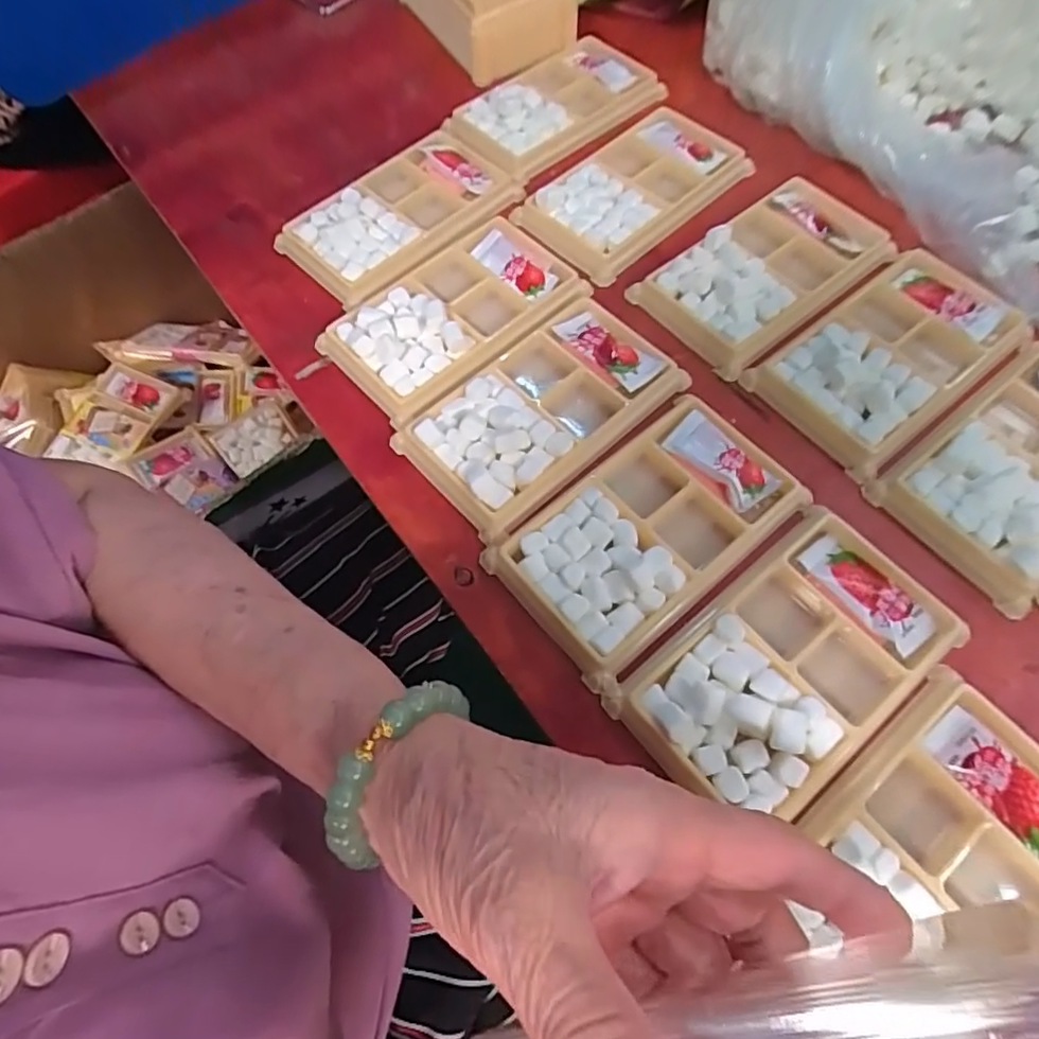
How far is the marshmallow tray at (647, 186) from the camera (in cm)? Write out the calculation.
Edges: (553, 252), (708, 129)
Physical span ≈ 12.2 cm
Span in the image = sqrt((708 - 553)^2 + (252 - 129)^2) = 198 px
Focal length ≈ 610 px
Depth = focal length * physical span / span in the image = 610 * 12.2 / 198 = 37.6 cm
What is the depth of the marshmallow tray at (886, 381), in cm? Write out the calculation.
Edges: (803, 434), (974, 282)
Physical span ≈ 11.8 cm
Span in the image = sqrt((974 - 803)^2 + (434 - 282)^2) = 229 px
Depth = focal length * physical span / span in the image = 610 * 11.8 / 229 = 31.4 cm
